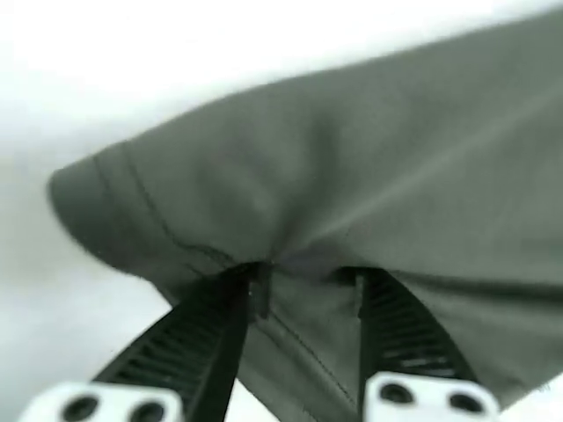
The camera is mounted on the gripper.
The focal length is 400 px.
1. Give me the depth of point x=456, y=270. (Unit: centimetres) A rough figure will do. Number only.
13
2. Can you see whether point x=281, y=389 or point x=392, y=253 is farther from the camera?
point x=281, y=389
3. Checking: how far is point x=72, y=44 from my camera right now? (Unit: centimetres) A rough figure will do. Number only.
9
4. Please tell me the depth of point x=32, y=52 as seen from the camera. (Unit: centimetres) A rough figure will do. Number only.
9
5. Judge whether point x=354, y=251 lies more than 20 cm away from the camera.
No.
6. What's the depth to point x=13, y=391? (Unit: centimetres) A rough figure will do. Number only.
14
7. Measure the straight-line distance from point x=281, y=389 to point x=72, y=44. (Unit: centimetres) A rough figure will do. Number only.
13
